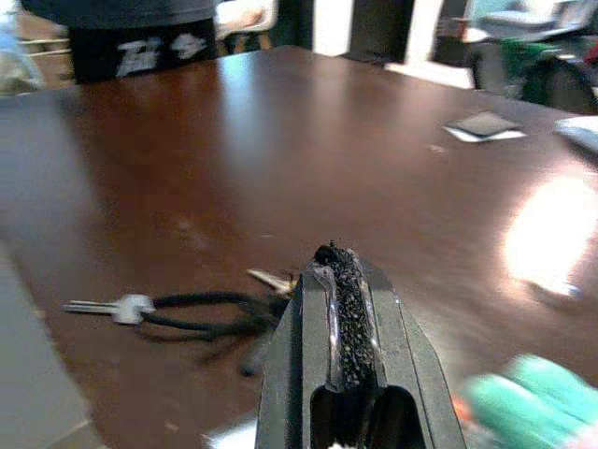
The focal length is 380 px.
- point [185, 62] camera distance: 74.0 cm.
- depth of point [84, 318]: 21.1 cm.
- point [371, 385] camera distance: 6.8 cm.
- estimated 3D distance, point [84, 318] to point [263, 238]: 12.2 cm.
- distance point [390, 164] to point [185, 181]: 19.8 cm.
- camera depth of point [263, 238]: 27.4 cm.
- farther from viewpoint point [390, 164] vs point [366, 246]: Point [390, 164].
- point [185, 181] depth estimate: 33.8 cm.
